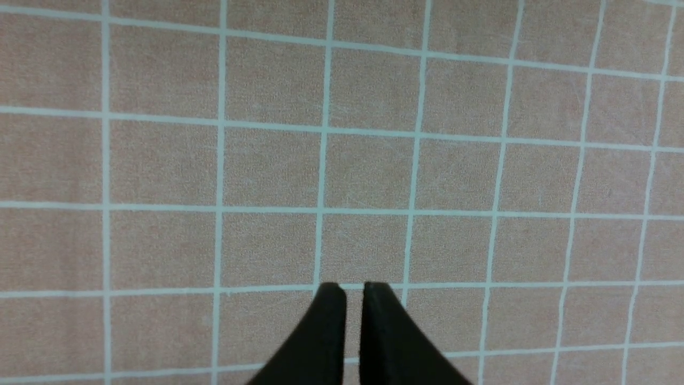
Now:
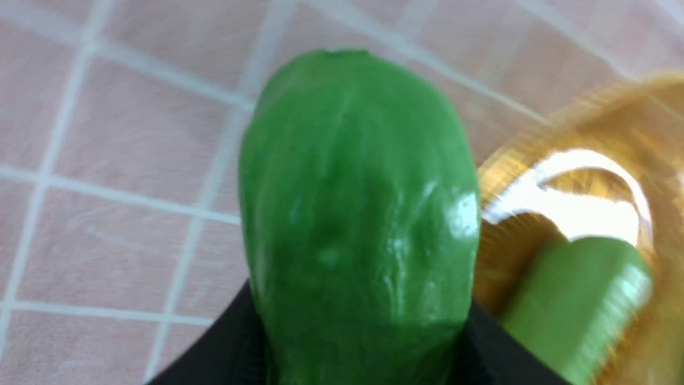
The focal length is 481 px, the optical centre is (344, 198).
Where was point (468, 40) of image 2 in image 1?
out of view
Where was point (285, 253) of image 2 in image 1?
moved
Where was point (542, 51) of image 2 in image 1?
out of view
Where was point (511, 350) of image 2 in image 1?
on the gripper
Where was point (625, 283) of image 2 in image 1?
out of view
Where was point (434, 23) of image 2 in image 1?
out of view
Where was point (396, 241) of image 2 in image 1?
out of view
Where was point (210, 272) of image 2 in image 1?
out of view
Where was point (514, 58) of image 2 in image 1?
out of view
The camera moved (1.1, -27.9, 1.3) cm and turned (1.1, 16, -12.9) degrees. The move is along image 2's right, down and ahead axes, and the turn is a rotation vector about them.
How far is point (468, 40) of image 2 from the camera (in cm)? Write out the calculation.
Match in image 1: out of view, so can't triangulate
Estimated depth ~ 20.5 cm
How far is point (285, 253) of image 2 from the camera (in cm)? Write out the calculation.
Match in image 1: it moved, so can't triangulate
Estimated depth ~ 8.2 cm
